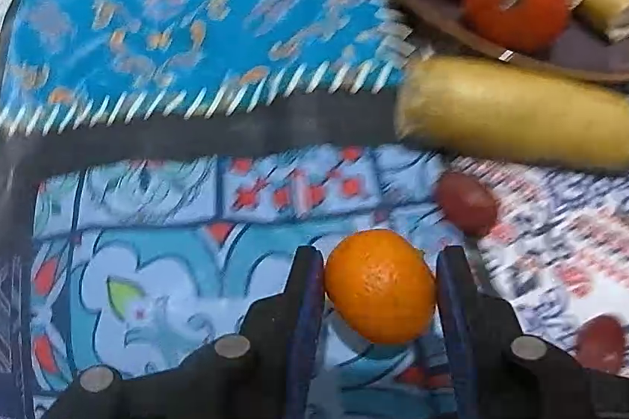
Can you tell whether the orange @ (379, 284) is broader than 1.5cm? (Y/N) Y
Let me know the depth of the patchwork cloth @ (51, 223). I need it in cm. ~15.8cm
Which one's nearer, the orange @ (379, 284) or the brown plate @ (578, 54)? the orange
